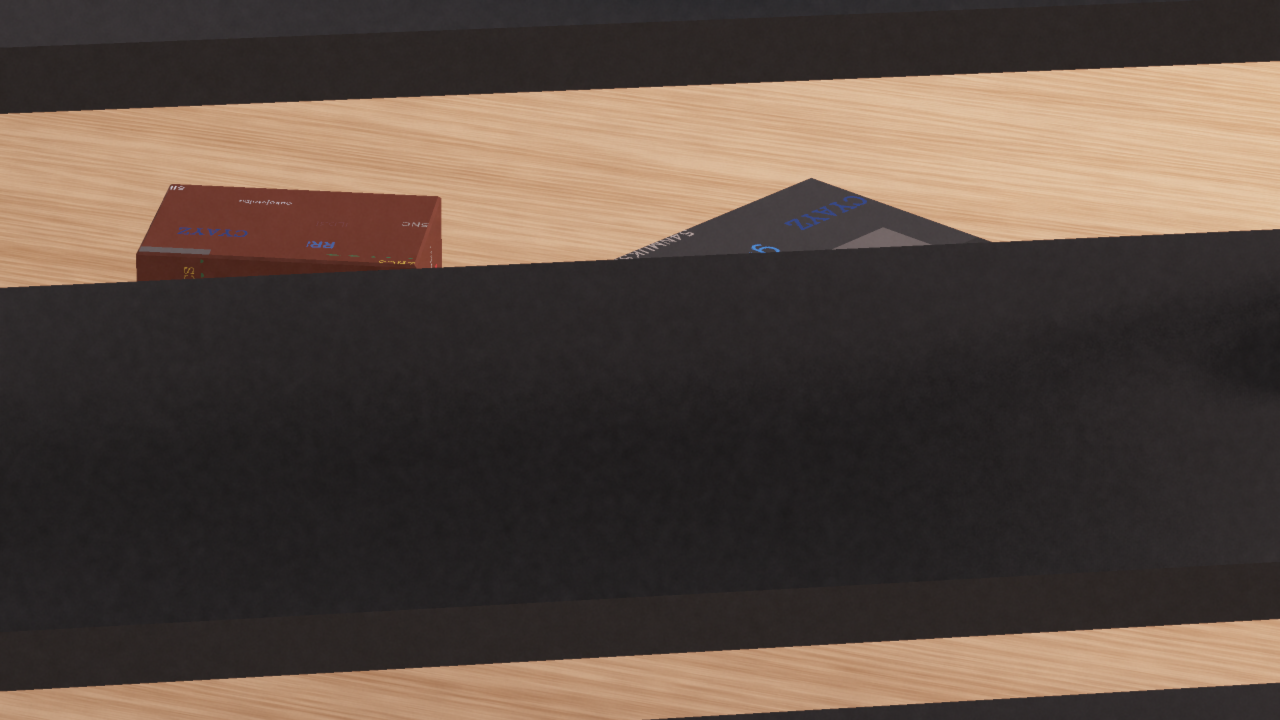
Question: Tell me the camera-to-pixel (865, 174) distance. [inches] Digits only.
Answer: 63.6

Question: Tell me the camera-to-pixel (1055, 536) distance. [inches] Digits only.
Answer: 41.1

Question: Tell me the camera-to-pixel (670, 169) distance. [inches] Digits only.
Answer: 63.7

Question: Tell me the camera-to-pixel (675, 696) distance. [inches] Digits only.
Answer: 50.4

